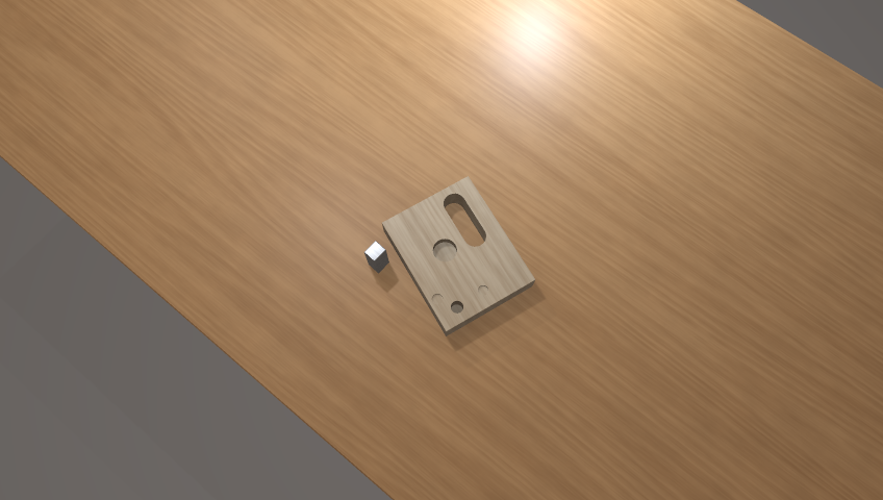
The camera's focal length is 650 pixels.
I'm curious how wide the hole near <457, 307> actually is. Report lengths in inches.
roughly 0.7 inches

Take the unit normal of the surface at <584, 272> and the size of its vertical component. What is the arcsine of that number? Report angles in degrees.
roughly 90 deg

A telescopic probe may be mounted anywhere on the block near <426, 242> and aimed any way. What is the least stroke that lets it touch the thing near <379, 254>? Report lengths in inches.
roughly 0.7 inches

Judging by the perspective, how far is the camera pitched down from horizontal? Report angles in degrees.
roughly 72 deg

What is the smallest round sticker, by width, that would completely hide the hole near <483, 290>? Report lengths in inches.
roughly 0.6 inches

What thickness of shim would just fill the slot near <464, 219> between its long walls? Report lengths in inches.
roughly 1.3 inches

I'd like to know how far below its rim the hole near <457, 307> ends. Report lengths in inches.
roughly 1.0 inches

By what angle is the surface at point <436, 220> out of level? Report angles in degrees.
roughly 0 deg

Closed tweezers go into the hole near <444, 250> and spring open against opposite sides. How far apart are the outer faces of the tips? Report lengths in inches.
roughly 1.4 inches

